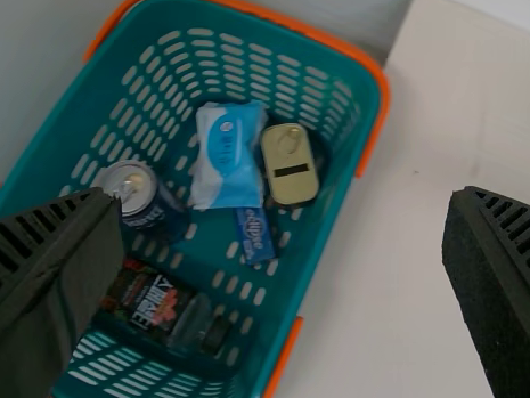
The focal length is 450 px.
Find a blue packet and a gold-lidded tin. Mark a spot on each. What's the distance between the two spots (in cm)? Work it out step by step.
Blue packet: at (226, 154), depth ≈ 52.7 cm
Gold-lidded tin: at (291, 163), depth ≈ 54.0 cm
Gap in the image plane ≈ 7.7 cm
Depth gap = 54.0 − 52.7 = 1.3 cm
Straight-line distance = √(gap in the image plane² + depth gap²) = √(7.7² + 1.3²) = 7.8 cm
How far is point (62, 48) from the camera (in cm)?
49.3
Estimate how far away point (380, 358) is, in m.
0.39
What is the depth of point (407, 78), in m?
0.49
